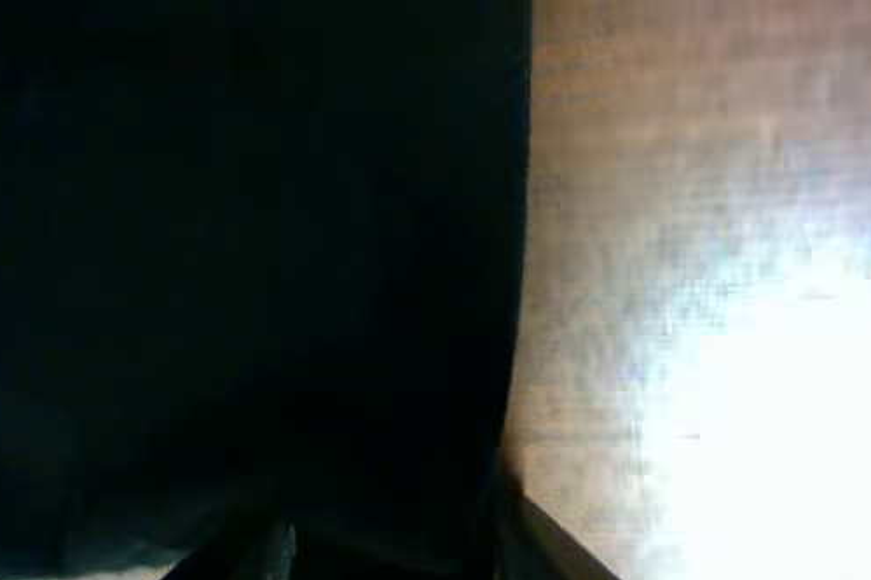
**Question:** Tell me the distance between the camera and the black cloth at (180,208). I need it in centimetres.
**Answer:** 7.6 centimetres

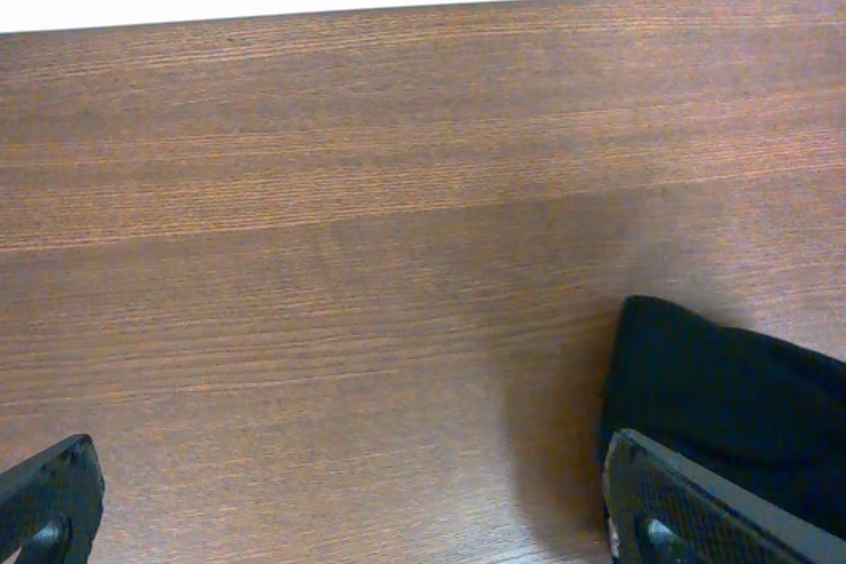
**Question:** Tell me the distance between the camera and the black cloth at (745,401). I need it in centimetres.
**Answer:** 28.2 centimetres

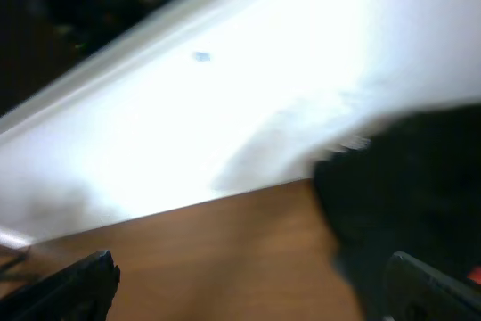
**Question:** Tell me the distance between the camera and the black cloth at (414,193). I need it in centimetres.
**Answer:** 34.8 centimetres

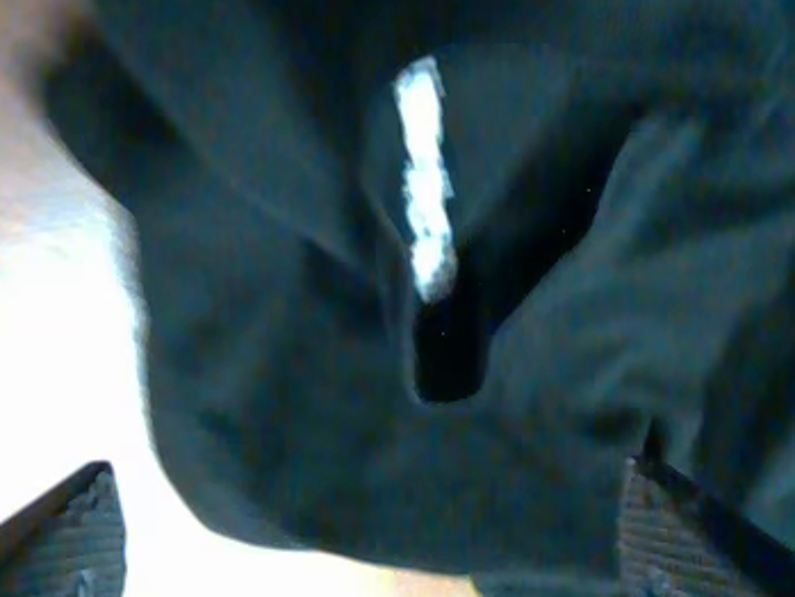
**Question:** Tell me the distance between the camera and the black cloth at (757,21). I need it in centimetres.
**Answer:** 13.4 centimetres

